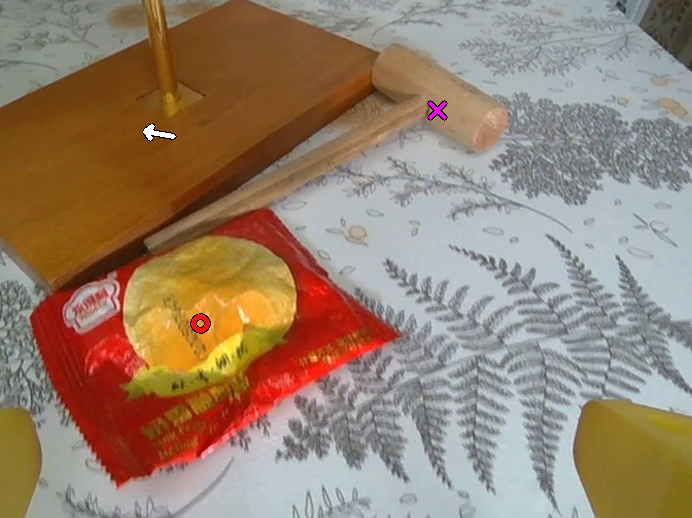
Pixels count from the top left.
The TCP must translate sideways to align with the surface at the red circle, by 1.4 inches to the left.
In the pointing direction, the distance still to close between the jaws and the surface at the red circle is 3.3 inches.
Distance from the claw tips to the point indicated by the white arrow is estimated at 7.7 inches.
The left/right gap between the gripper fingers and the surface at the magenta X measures 2.7 inches to the right.
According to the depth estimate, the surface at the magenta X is 10.6 inches from the camera.
